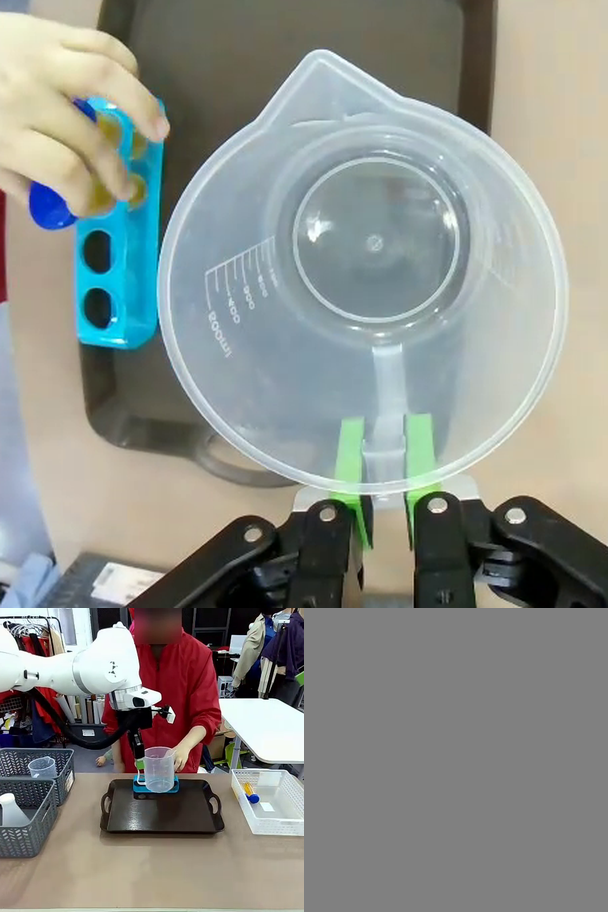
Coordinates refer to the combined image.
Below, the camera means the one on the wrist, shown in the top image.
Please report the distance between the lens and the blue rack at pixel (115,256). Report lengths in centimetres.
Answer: About 30.1 centimetres
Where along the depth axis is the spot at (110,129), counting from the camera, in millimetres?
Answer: About 271 millimetres
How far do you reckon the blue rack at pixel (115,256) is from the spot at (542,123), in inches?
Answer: About 12.6 inches
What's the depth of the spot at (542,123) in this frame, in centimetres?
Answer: About 31.9 centimetres
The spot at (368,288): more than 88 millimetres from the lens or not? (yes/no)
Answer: Yes
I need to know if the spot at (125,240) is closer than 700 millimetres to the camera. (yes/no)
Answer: Yes
